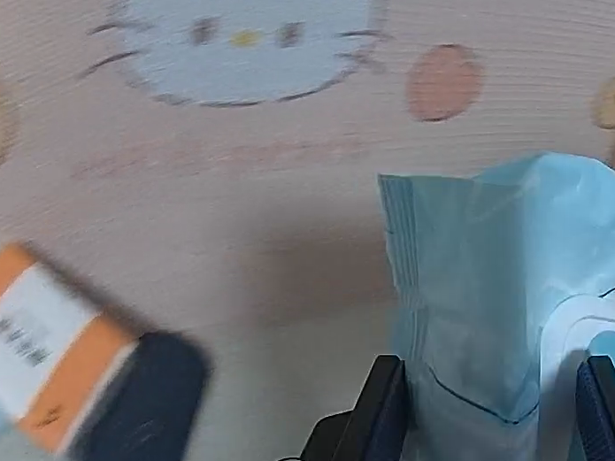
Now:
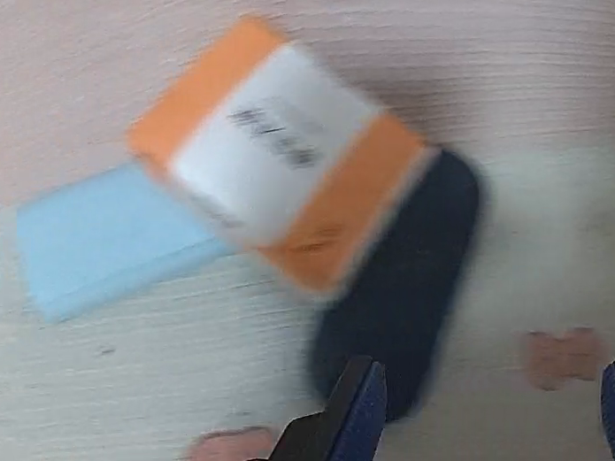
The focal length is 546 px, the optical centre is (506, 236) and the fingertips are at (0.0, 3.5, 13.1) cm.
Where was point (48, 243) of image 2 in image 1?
out of view
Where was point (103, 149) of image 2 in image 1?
out of view
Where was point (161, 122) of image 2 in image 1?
out of view
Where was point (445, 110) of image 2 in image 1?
[161, 306]
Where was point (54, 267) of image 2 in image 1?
out of view
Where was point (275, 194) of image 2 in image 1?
[21, 383]
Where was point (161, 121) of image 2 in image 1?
out of view
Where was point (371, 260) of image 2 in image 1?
[92, 434]
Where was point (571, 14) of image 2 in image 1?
[270, 206]
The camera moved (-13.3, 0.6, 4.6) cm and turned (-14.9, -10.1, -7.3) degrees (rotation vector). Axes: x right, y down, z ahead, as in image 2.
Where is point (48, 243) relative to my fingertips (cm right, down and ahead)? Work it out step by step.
Same point in image 1: out of view, so can't triangulate
Estimated depth ≈ 19.6 cm
Right of the camera ≈ -22.4 cm
Down from the camera ≈ 0.3 cm
From the fingertips = (right, down, depth) - fingertips = (-22.4, 0.3, 19.6) - (0.0, 3.5, 13.1) = (-22.4, -3.2, 6.5) cm
Between the fingers? no
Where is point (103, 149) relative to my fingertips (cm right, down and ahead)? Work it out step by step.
Same point in image 1: out of view, so can't triangulate
Estimated depth ≈ 22.2 cm
Right of the camera ≈ -20.7 cm
Down from the camera ≈ -4.5 cm
From the fingertips = (right, down, depth) - fingertips = (-20.7, -4.5, 22.2) - (0.0, 3.5, 13.1) = (-20.7, -8.0, 9.1) cm
Between the fingers? no
